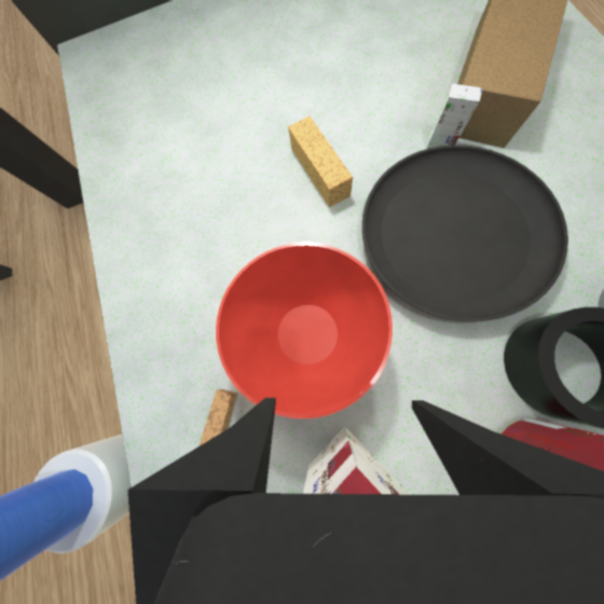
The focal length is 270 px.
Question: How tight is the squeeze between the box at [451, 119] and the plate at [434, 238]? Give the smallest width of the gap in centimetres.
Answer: 1.0 centimetres

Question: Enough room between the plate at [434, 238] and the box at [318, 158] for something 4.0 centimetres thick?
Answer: no

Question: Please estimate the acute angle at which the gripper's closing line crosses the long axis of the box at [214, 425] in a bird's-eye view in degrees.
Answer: 77 degrees

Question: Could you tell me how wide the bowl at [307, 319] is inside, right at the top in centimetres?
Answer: 14.7 centimetres

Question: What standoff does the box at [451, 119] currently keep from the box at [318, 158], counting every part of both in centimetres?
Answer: 11.7 centimetres

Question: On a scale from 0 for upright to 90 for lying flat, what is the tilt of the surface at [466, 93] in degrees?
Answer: 88 degrees

